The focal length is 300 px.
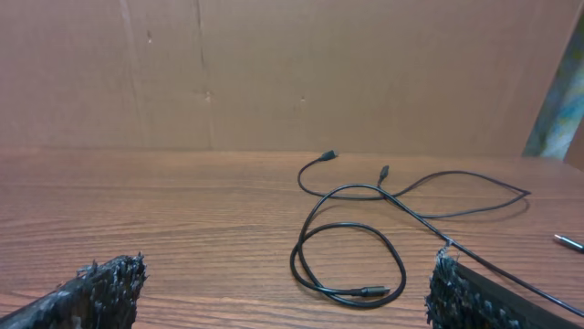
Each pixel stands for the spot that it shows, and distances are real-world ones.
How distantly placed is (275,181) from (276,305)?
9.89 inches

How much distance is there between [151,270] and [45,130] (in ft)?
1.699

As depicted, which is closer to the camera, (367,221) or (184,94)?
(367,221)

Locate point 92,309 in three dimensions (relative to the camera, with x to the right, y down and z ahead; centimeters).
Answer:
(-4.8, 3.6, 7.2)

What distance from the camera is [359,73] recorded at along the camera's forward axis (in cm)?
56.5

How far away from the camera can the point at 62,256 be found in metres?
0.352

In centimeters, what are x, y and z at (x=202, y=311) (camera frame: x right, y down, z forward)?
(-8.5, 14.4, 28.7)

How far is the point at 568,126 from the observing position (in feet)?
1.902

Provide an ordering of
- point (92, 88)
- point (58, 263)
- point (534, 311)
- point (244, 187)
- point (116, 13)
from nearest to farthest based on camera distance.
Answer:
1. point (534, 311)
2. point (58, 263)
3. point (244, 187)
4. point (116, 13)
5. point (92, 88)

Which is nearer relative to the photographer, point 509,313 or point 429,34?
point 509,313

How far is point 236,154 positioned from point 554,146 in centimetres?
65.9

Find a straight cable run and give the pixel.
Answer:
(512,277)

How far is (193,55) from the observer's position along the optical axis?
0.561 meters

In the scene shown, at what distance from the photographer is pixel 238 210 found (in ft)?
1.445

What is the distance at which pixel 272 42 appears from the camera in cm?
54.7

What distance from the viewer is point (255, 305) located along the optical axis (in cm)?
29.3

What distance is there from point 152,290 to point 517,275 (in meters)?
0.400

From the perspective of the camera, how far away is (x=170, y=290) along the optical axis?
309 mm
